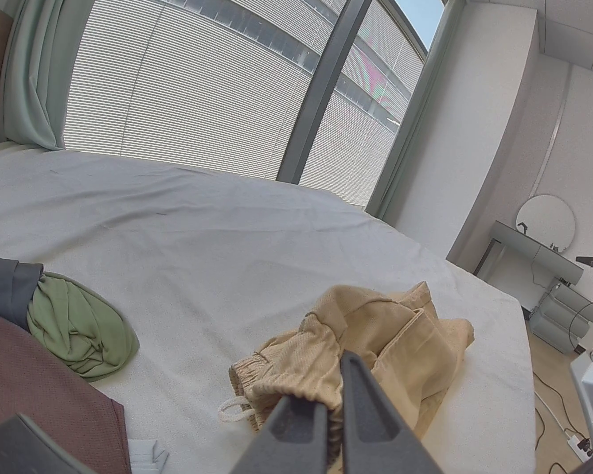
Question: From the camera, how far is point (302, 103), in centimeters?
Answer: approximately 141.5 cm

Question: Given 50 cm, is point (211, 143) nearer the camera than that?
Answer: no

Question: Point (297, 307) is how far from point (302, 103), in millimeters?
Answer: approximately 1445 mm

